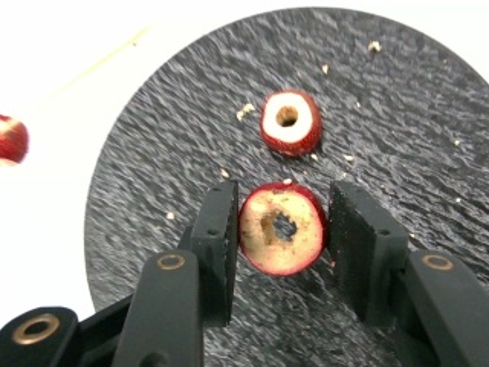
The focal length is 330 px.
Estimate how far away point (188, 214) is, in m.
0.176
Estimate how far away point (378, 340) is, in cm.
13.7
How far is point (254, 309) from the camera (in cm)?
15.7
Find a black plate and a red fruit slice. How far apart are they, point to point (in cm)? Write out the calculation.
Black plate: at (405, 101), depth ~ 15.2 cm
Red fruit slice: at (291, 120), depth ~ 16.1 cm
Difference in the image plane ~ 5.2 cm
Depth difference = 16.1 - 15.2 = 0.9 cm
Distance = sqrt(difference in the image plane**2 + depth difference**2) = sqrt(5.2**2 + 0.9**2) = 5.3 cm
